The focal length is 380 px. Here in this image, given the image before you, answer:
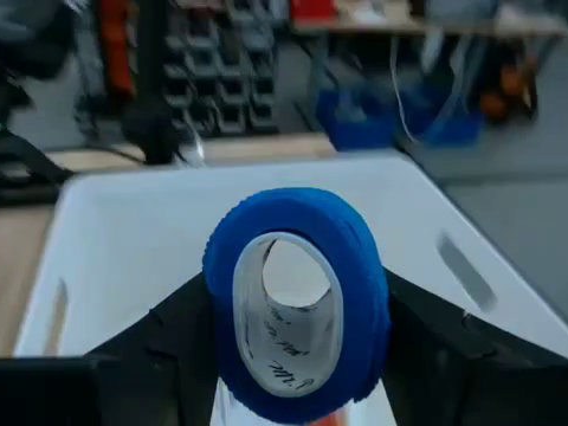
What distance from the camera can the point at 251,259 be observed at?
8.8cm

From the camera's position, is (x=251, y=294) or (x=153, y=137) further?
(x=153, y=137)

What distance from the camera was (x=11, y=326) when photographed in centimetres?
47.9

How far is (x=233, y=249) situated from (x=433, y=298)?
0.044 meters

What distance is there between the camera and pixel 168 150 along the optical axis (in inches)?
25.26

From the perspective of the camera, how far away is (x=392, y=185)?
1.576 ft

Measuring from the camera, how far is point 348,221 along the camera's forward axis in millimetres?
81

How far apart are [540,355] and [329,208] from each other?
4.3 centimetres

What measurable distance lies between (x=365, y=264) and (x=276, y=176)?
15.18 inches

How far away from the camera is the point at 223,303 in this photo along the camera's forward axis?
85mm

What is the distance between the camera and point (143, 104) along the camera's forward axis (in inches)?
23.67

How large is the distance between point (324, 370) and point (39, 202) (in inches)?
29.24

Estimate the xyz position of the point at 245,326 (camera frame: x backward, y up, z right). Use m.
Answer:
(-0.087, -0.026, -0.009)

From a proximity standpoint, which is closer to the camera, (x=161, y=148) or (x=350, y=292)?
(x=350, y=292)

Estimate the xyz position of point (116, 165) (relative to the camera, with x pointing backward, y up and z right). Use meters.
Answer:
(-0.717, 0.093, -0.324)

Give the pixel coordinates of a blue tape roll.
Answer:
[295,302]

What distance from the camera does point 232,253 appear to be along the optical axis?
0.086 metres
